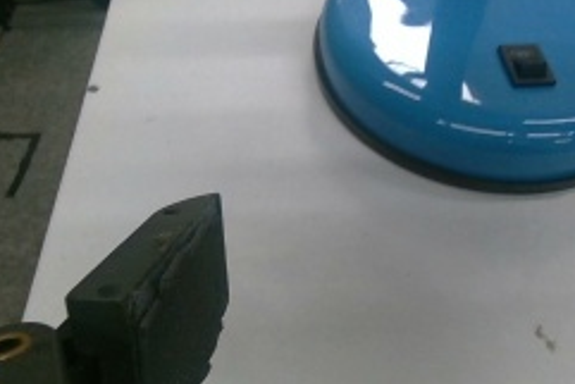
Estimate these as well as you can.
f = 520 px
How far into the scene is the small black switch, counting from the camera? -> Roughly 0.177 metres
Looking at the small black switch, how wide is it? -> Roughly 0.014 metres
